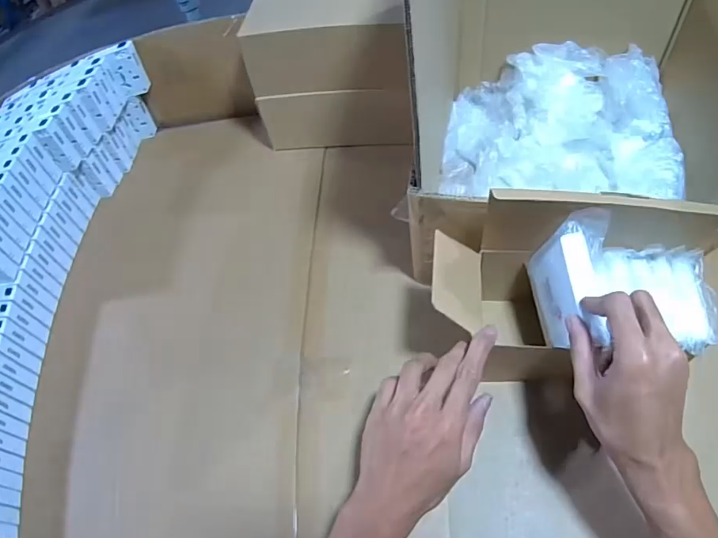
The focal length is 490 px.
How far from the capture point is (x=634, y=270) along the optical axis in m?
0.400

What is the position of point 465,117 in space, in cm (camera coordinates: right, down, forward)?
(13.3, -20.4, 61.8)

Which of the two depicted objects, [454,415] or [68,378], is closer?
[454,415]

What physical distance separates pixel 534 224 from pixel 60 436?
595 mm

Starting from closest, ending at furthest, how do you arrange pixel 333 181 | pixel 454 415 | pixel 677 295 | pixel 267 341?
pixel 454 415
pixel 677 295
pixel 267 341
pixel 333 181

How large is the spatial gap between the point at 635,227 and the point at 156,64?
701 mm

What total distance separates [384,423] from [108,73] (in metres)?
0.602

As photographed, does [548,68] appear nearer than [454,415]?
No

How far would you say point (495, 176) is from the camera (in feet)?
1.774

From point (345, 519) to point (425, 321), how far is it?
22.9 cm

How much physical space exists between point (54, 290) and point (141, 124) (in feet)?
0.945

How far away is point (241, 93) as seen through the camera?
69.5 centimetres

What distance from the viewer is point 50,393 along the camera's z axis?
526 millimetres

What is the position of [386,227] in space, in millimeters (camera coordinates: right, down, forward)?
(31, -48, 566)

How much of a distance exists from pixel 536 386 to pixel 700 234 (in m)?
0.218

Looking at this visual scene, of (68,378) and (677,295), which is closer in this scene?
(677,295)

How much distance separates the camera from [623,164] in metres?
0.517

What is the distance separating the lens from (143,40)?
0.651 m

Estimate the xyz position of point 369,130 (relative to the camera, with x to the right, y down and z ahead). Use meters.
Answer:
(0.008, -0.178, 0.613)

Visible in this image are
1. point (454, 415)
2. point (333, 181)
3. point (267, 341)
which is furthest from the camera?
point (333, 181)

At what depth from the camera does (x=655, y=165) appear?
469mm

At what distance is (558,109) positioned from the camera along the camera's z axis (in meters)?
0.519

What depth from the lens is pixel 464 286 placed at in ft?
1.291
